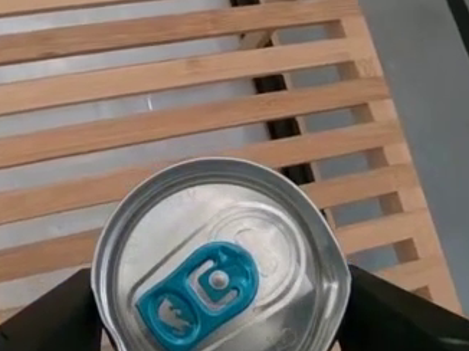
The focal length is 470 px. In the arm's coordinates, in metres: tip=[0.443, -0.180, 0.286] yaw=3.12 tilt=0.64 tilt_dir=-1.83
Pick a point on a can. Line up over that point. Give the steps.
Can: pixel (220, 274)
Spot straight below the gripper: (217, 298)
Gap right in the picture ≈ -0.003 m
Gap up in the picture ≈ 0.004 m
Picture right, in the arm's axes = (cos(yaw), sin(yaw)) = (cos(3.12), sin(3.12)) = (-1.000, 0.022)
Picture up, in the arm's axes = (-sin(yaw), cos(yaw)) = (-0.022, -1.000)
Move = gap right * picture right + gap up * picture up = -0.003 * (-1.000, 0.022) + 0.004 * (-0.022, -1.000) = (0.003, -0.004) m
Target = tip + move = (0.443, -0.180) + (0.003, -0.004) = (0.446, -0.184) m
Distance to move = sqrt(0.003^2 + (-0.004)^2) = 0.005 m
Lined up before the move (within 0.02 m)? 0.005 < 0.02, so yes
